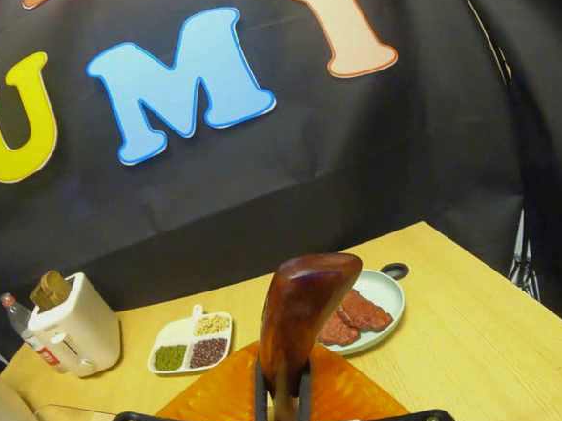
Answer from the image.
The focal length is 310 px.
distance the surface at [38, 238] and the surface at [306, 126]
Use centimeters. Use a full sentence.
The real-world distance between the surface at [38, 238] and the surface at [306, 126] is approximately 73.0 centimetres.

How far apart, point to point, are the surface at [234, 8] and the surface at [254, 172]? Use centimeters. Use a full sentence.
The estimated distance from the surface at [254, 172] to the surface at [234, 8] is 41.6 centimetres.

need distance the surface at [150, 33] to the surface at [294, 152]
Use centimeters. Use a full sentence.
distance from the surface at [150, 33] to the surface at [294, 152] is roughly 43.9 centimetres

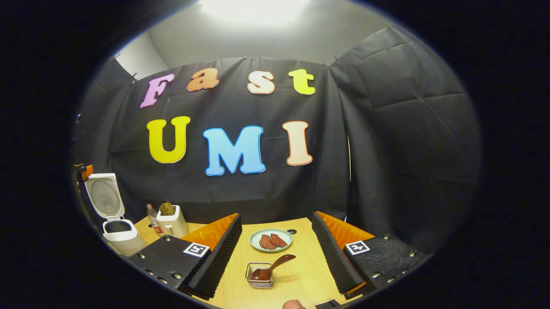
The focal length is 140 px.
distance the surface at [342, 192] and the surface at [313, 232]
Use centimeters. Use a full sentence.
The real-world distance between the surface at [342, 192] and the surface at [313, 232] is approximately 39.2 centimetres.

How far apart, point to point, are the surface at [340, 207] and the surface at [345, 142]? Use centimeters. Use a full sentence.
The estimated distance from the surface at [345, 142] to the surface at [340, 207] is 50.8 centimetres.

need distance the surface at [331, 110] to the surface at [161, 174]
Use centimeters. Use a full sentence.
distance from the surface at [331, 110] to the surface at [161, 174] is roughly 124.4 centimetres

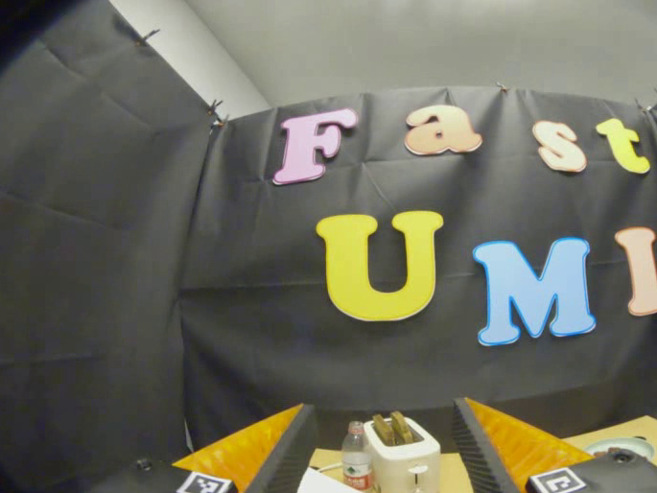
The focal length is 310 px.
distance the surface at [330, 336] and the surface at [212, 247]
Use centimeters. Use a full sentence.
The real-world distance between the surface at [330, 336] and the surface at [212, 247] is approximately 55.0 centimetres.

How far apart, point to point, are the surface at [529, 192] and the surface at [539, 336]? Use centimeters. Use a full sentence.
The estimated distance from the surface at [539, 336] to the surface at [529, 192] is 49.4 centimetres.

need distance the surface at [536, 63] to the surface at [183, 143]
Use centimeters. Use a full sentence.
distance from the surface at [536, 63] to the surface at [183, 143] is roughly 242.9 centimetres

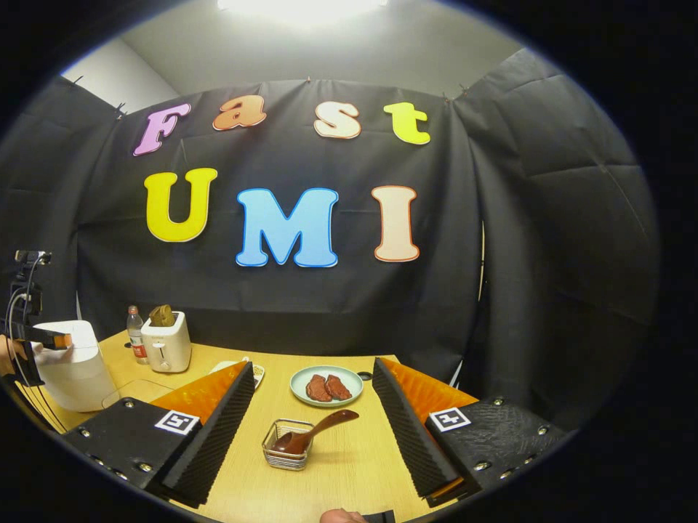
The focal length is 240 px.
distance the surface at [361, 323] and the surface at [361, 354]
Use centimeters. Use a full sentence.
The real-world distance between the surface at [361, 323] and the surface at [361, 354] is approximately 13.9 centimetres.

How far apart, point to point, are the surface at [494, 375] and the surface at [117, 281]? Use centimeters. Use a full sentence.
The estimated distance from the surface at [117, 281] to the surface at [494, 375] is 152.3 centimetres.

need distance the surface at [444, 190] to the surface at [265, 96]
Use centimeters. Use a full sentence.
distance from the surface at [444, 190] to the surface at [265, 96] is roughly 89.8 centimetres

